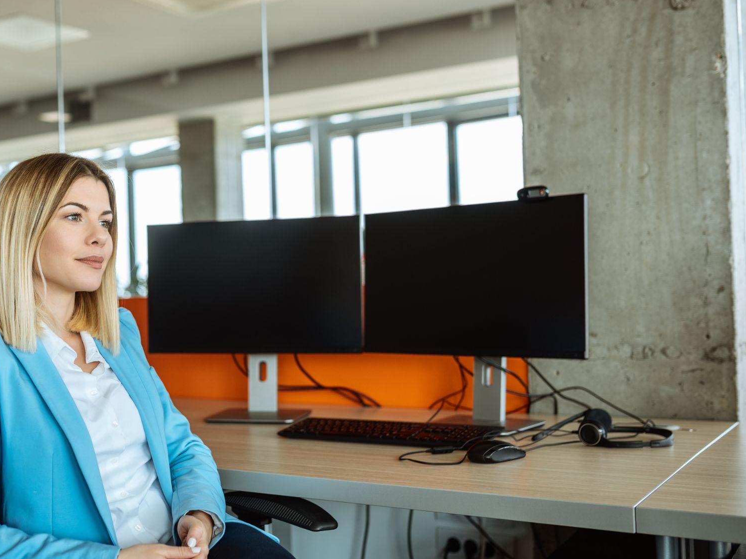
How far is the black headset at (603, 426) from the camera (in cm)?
176.6
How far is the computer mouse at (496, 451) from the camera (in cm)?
165.6
